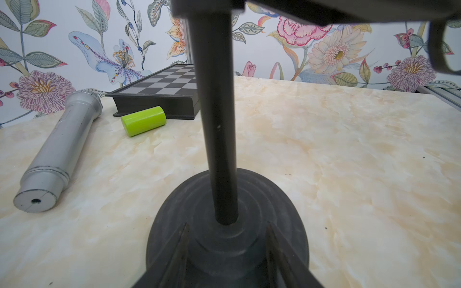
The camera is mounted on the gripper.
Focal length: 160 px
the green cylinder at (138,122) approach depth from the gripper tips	15.7 centimeters
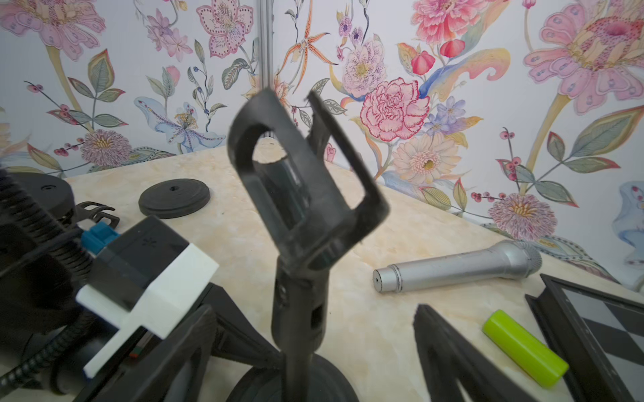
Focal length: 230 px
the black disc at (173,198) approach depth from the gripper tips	28.1 centimeters
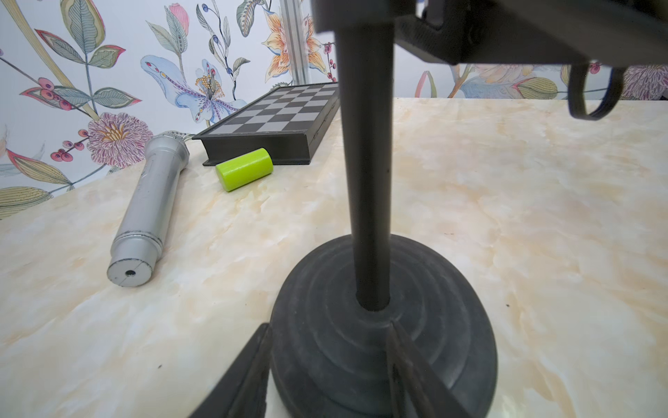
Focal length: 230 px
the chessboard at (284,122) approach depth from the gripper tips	27.3 centimeters
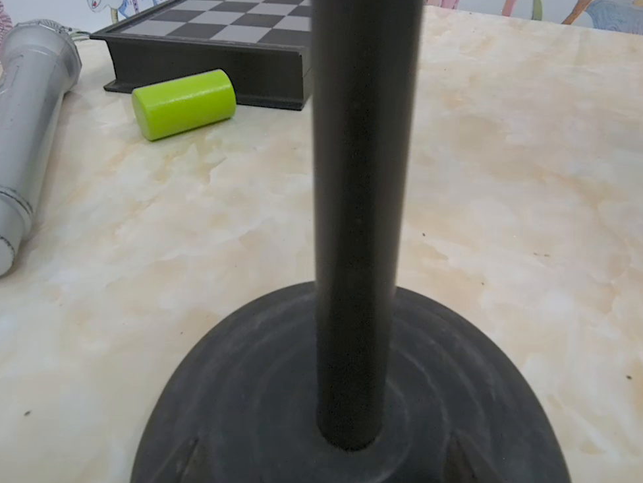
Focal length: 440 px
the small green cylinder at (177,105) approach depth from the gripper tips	20.3 centimeters
